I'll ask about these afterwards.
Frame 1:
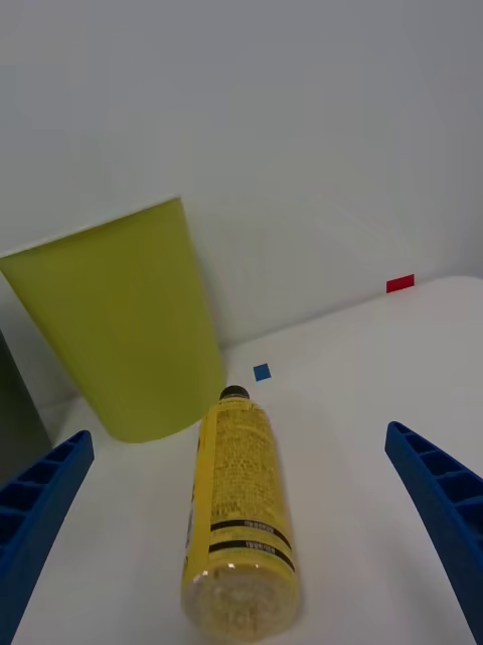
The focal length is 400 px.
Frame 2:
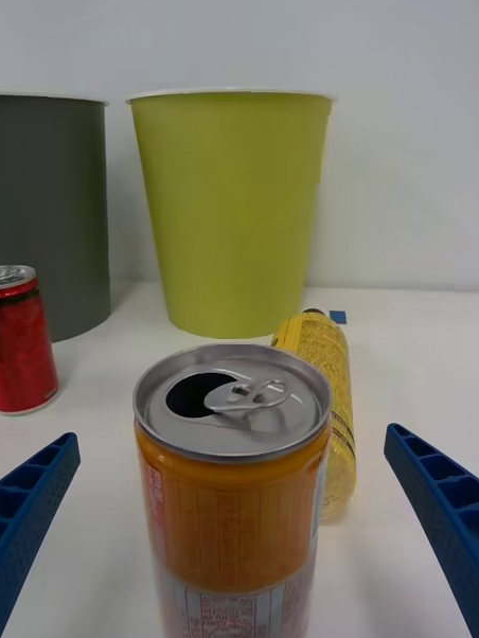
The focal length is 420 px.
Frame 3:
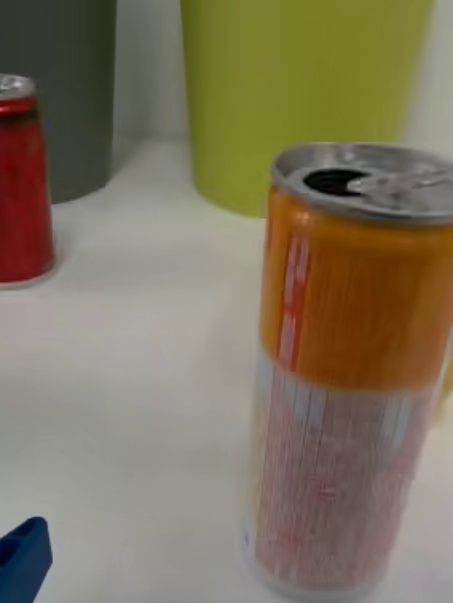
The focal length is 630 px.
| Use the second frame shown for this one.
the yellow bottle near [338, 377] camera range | 0.26 m. |
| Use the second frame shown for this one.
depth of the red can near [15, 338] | 0.29 m. |
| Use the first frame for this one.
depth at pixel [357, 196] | 0.54 m. |
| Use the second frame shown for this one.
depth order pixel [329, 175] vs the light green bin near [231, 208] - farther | Pixel [329, 175]. |
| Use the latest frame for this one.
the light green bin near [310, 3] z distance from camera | 0.39 m. |
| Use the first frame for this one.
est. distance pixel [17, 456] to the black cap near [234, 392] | 0.24 m. |
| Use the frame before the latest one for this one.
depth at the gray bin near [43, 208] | 0.37 m. |
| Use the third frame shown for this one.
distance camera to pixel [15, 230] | 0.35 m. |
